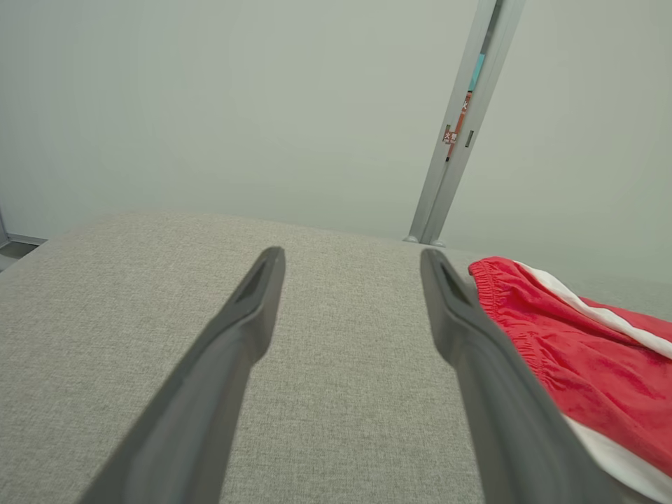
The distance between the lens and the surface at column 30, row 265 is 33.7 cm.
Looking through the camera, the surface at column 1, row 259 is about 71.8 cm away.
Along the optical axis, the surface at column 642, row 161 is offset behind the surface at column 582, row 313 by 37.7 cm.
